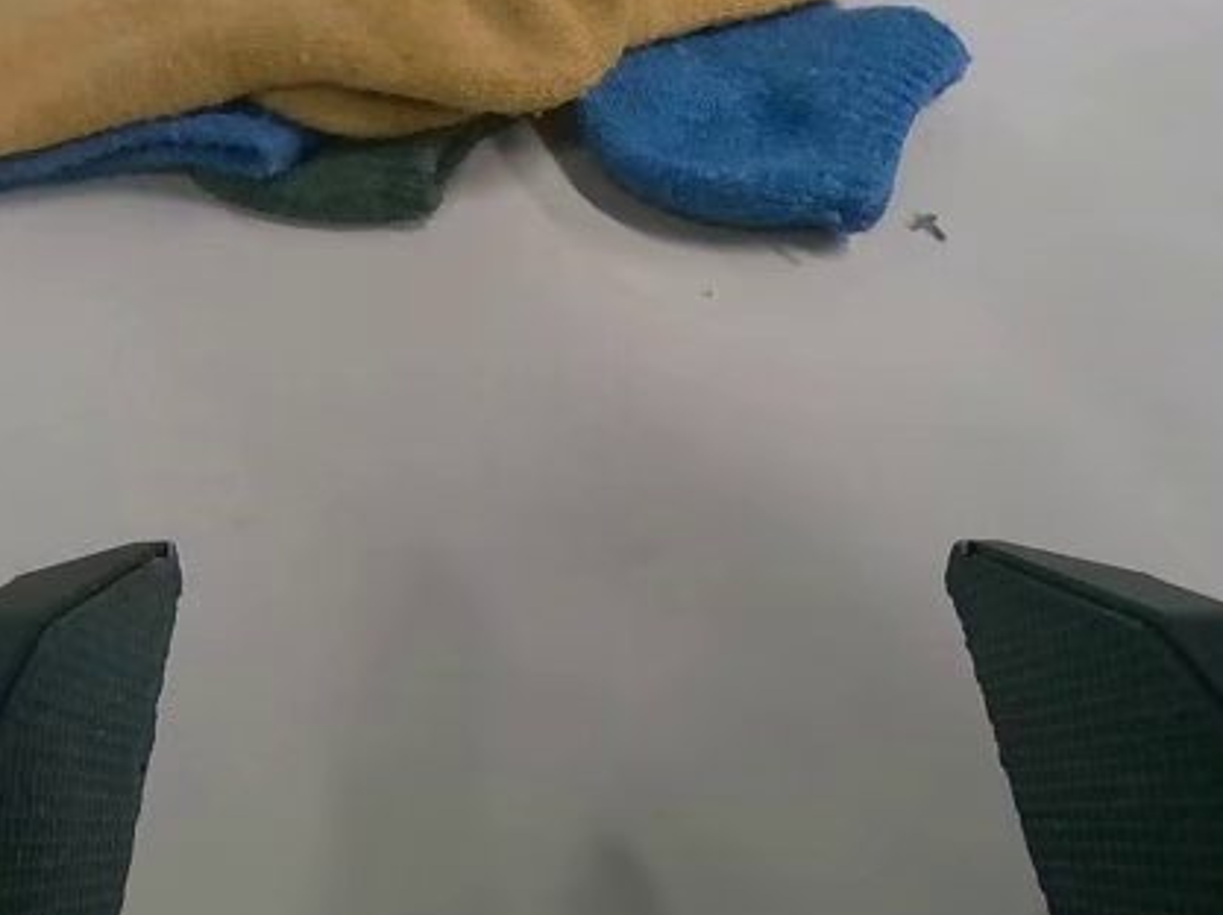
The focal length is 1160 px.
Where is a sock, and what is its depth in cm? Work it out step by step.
Location: (769, 121)
Edges: (579, 108), (910, 120)
Span in the image = sqrt((910 - 579)^2 + (120 - 108)^2) = 331 px
Actual span ≈ 6.8 cm
Distance = focal length * actual span / span in the image = 1160 * 6.8 / 331 = 23.8 cm
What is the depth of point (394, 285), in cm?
21.5
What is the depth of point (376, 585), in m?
0.169
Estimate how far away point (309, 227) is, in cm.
22.7
